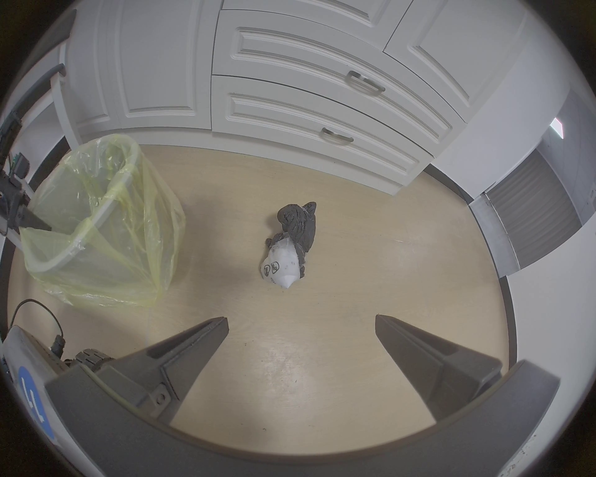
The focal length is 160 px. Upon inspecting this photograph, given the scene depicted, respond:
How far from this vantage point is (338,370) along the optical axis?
0.974 ft

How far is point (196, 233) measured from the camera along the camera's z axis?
35.4 centimetres

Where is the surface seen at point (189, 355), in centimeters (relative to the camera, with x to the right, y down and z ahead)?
(-4.6, 4.9, 5.1)

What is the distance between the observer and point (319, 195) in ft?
1.754

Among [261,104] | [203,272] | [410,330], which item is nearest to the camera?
[410,330]

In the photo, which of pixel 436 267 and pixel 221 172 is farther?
pixel 436 267

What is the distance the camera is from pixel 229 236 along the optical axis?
377 mm

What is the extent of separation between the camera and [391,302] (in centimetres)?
42.1

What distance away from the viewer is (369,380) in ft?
0.977

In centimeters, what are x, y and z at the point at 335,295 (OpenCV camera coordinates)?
(9.3, 14.1, 38.3)

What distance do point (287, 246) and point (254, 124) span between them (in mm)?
394

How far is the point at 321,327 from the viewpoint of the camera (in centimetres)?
33.7

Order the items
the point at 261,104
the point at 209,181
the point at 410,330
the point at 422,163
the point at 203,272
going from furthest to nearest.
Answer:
1. the point at 422,163
2. the point at 209,181
3. the point at 261,104
4. the point at 203,272
5. the point at 410,330

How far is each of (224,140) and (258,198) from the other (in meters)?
0.259

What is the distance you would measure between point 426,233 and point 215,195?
0.896 meters

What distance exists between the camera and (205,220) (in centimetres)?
37.6

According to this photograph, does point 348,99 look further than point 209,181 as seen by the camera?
No

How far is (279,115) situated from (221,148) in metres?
0.245

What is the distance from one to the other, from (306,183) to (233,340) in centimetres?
50.5

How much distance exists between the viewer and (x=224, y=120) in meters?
0.400

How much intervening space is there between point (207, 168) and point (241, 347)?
512mm

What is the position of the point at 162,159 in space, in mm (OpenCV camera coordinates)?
(-473, -277, 422)
